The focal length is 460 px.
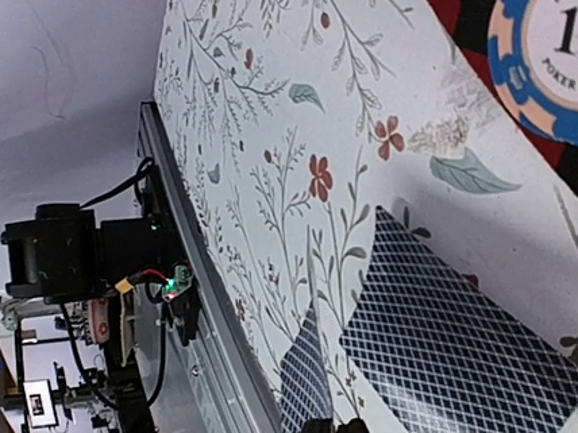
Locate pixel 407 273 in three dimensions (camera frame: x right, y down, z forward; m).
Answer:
(0.036, 0.018, 0.139)

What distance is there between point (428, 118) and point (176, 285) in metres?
0.29

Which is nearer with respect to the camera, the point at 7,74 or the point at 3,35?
the point at 3,35

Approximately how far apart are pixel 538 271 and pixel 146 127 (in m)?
0.49

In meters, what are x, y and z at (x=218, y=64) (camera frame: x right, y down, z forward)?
(-0.048, -0.100, 0.291)

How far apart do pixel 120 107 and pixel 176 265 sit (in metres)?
0.28

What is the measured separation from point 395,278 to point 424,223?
23 millimetres

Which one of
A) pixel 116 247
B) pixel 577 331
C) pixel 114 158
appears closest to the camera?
pixel 577 331

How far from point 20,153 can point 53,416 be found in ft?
11.00

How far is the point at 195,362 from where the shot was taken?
39.1cm

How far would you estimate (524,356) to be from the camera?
0.10m

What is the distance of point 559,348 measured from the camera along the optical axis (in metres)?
0.09

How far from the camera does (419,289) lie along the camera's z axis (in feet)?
0.44

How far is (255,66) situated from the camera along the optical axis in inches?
9.26

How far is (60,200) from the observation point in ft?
2.02

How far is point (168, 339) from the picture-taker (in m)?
0.50

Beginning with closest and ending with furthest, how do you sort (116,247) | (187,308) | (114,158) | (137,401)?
(187,308) < (116,247) < (114,158) < (137,401)

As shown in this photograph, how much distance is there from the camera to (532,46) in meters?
0.07

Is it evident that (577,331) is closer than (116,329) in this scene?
Yes

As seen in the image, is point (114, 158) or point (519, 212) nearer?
point (519, 212)

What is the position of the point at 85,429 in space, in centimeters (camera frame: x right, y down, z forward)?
(-169.5, 174.6, 327.5)

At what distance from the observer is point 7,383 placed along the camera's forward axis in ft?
14.41
